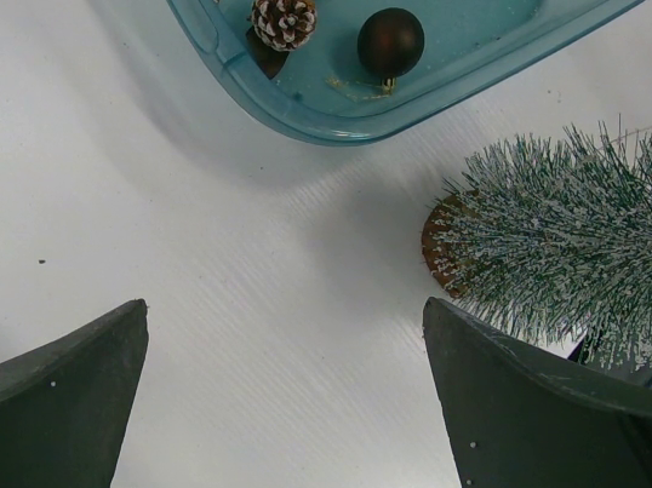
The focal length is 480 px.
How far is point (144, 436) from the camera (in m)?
0.306
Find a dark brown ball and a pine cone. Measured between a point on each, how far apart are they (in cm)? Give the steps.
Dark brown ball: at (392, 38), depth ≈ 32.3 cm
Pine cone: at (281, 10), depth ≈ 30.9 cm
Difference in the image plane ≈ 7.6 cm
Depth difference = 32.3 - 30.9 = 1.4 cm
Straight-line distance = √(difference in the image plane² + depth difference²) = √(7.6² + 1.4²) = 7.7 cm
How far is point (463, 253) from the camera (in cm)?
30.7
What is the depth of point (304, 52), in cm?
35.1
